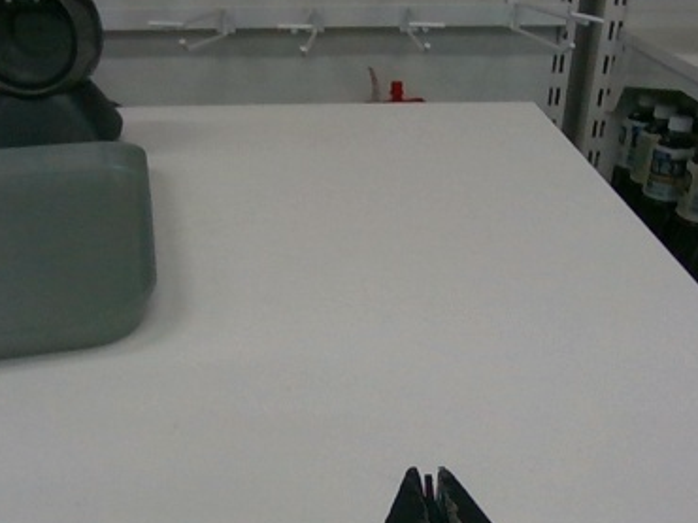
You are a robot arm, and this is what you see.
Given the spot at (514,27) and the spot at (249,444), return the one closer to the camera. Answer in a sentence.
Of the spot at (514,27) and the spot at (249,444), the lower depth value goes to the spot at (249,444).
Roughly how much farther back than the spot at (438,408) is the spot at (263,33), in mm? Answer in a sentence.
From the viewpoint, the spot at (263,33) is farther than the spot at (438,408) by approximately 832 millimetres.
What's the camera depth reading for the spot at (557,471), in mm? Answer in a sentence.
The spot at (557,471) sits 269 millimetres from the camera.
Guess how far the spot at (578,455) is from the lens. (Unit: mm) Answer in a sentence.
The spot at (578,455) appears at a camera distance of 275 millimetres.
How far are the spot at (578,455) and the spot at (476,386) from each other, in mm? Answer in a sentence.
The segment joining the spot at (578,455) and the spot at (476,386) has a length of 56 millimetres.
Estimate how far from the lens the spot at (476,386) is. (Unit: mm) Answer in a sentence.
The camera depth at the spot at (476,386) is 317 millimetres.
